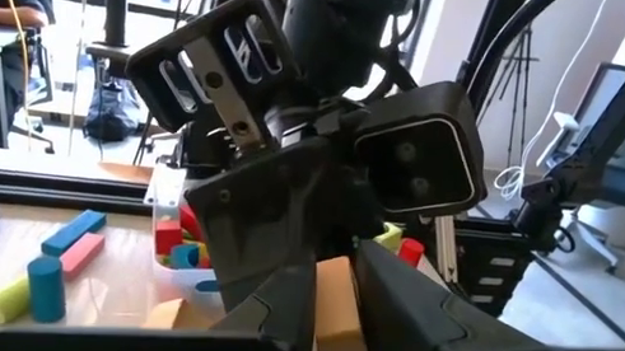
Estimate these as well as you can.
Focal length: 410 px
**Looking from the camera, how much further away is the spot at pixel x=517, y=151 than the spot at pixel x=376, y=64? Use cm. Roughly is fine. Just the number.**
342

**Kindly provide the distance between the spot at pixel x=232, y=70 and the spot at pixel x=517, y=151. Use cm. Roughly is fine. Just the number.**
394

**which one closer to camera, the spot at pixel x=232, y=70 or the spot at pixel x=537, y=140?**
spot at pixel x=232, y=70

